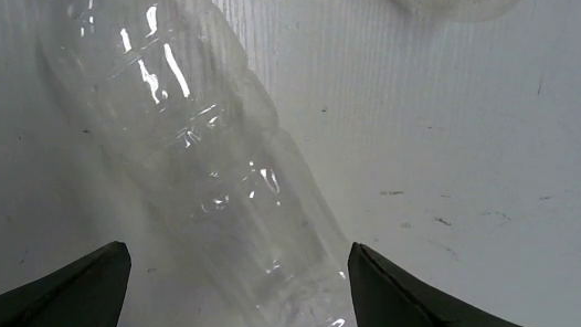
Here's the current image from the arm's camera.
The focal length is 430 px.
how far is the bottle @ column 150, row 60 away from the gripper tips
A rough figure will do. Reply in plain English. It's 97 millimetres.
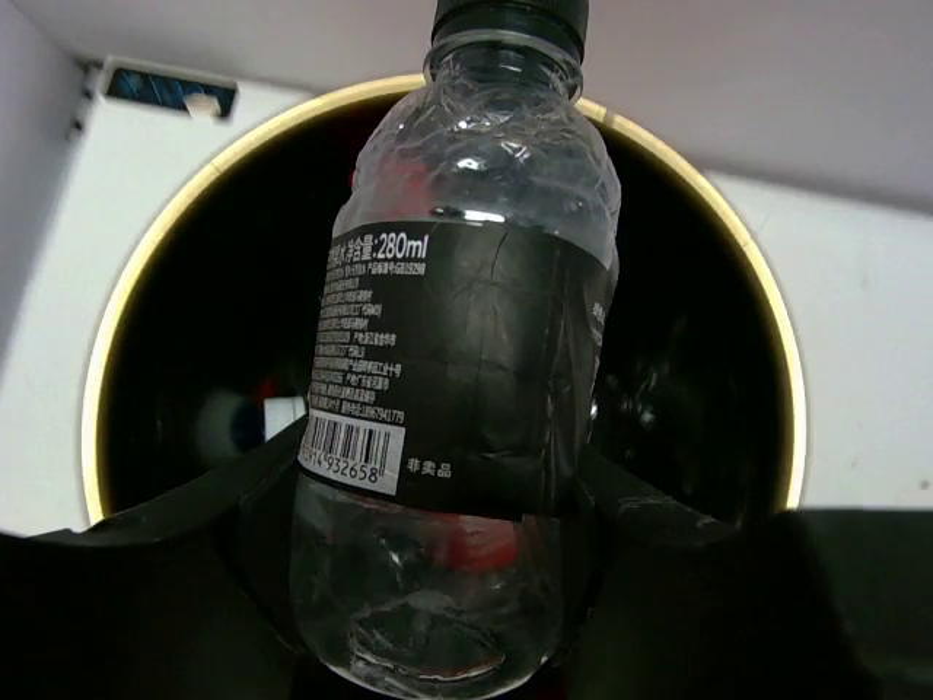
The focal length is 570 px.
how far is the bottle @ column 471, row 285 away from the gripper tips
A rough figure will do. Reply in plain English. It's 63 millimetres.
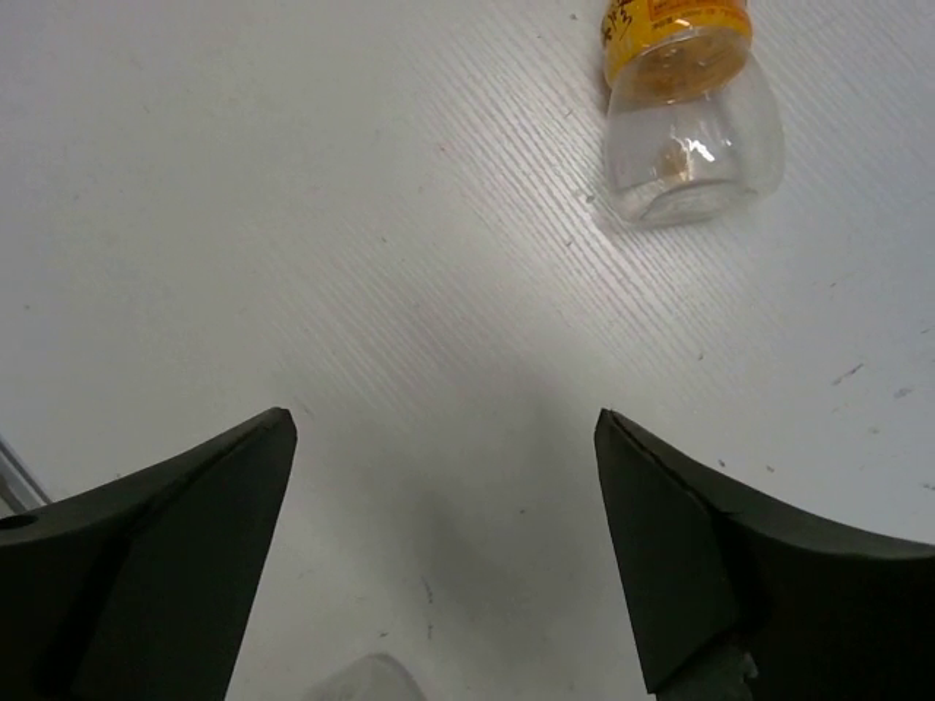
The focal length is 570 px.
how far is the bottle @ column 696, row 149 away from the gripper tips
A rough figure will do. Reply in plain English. It's 157 millimetres.
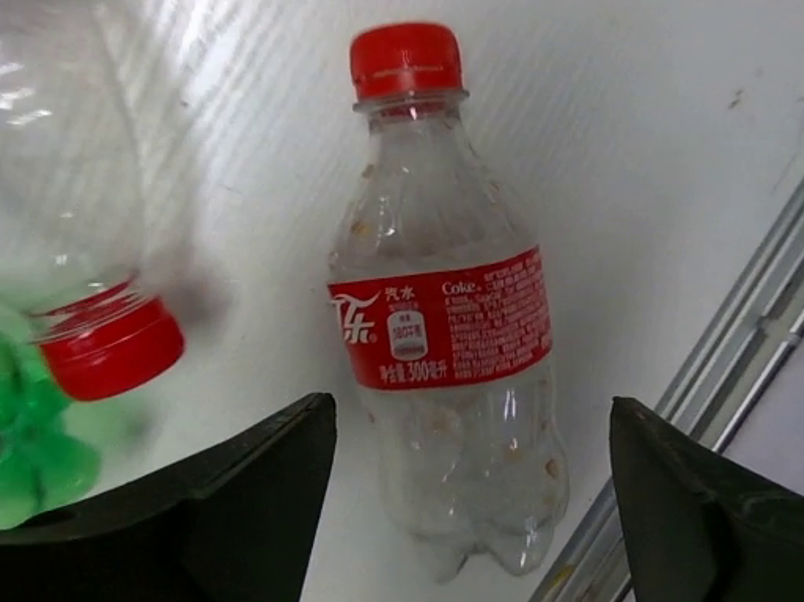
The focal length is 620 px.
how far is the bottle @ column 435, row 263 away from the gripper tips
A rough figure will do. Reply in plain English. It's 38 millimetres.
